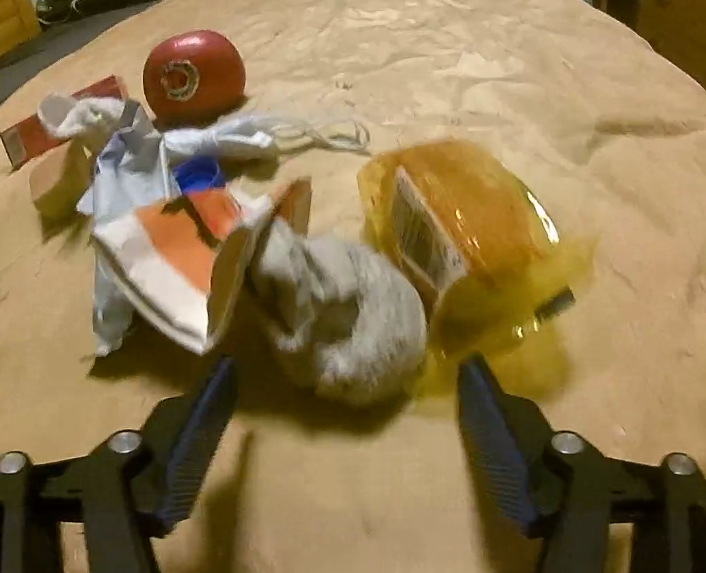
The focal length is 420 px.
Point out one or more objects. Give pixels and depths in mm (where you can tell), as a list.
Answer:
- orange-and-white box (184, 263)
- yellow plastic bag (456, 222): 120 mm
- grey wad (348, 318): 120 mm

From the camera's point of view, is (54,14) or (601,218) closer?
(601,218)

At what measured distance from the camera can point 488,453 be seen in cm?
8.8

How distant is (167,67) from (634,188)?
11.78 inches

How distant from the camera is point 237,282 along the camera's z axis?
0.11 metres

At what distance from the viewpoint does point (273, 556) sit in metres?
0.10

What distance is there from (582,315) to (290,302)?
106 mm

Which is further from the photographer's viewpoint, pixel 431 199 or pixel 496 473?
pixel 431 199

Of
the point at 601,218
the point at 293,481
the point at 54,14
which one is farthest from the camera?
the point at 54,14

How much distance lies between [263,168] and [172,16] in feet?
2.56

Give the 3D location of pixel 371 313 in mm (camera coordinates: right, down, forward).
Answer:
(5, 8, 121)

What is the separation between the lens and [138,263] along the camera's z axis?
0.13 metres

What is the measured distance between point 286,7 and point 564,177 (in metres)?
0.59

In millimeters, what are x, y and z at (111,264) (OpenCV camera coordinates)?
(-83, -6, 127)

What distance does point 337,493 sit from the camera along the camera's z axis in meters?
0.11

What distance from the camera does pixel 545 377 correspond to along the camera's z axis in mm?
127

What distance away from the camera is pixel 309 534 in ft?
0.35

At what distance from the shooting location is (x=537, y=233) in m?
0.12
